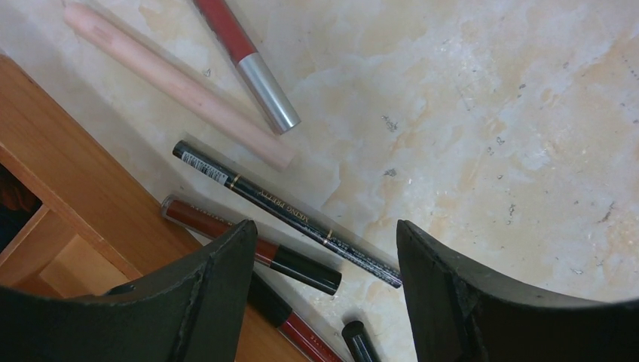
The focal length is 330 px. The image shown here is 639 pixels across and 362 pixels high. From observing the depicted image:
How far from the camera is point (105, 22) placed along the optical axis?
158mm

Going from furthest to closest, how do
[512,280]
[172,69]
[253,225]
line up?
[172,69]
[253,225]
[512,280]

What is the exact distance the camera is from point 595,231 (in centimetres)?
17.5

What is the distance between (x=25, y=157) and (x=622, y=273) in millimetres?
300

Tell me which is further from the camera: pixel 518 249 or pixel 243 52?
pixel 518 249

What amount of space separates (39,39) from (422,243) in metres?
0.21

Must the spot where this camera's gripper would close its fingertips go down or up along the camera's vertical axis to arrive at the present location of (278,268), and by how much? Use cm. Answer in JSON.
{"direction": "down", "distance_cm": 2.8}

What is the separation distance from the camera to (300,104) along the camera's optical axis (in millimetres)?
169

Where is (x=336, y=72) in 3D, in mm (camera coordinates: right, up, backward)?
(6, 55, -165)

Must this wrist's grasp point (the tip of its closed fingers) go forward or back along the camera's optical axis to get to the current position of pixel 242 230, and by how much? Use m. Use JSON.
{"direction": "back", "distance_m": 0.027}

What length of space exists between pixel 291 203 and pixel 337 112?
0.06m

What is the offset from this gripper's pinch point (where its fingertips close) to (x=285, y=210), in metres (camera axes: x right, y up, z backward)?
(-0.021, 0.004, -0.025)

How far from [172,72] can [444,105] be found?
13.8 cm

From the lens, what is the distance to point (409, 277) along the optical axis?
11.9cm

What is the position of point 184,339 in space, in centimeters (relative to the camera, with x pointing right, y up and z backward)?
(-3.2, -3.6, -7.3)

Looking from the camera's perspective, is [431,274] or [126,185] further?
[126,185]

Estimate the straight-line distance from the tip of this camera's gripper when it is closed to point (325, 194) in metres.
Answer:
0.03

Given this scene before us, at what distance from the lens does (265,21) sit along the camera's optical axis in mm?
161

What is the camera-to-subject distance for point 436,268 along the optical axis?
0.09 metres

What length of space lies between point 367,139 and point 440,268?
95 millimetres

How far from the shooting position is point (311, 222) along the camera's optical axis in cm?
17.6

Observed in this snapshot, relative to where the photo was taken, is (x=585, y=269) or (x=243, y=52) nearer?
(x=243, y=52)

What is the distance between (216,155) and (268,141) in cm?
3.1

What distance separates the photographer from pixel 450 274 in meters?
0.08

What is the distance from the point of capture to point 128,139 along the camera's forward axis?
0.18m

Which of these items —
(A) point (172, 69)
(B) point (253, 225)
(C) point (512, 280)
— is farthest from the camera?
(A) point (172, 69)

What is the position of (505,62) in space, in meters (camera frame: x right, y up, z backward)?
(0.089, 0.059, -0.160)
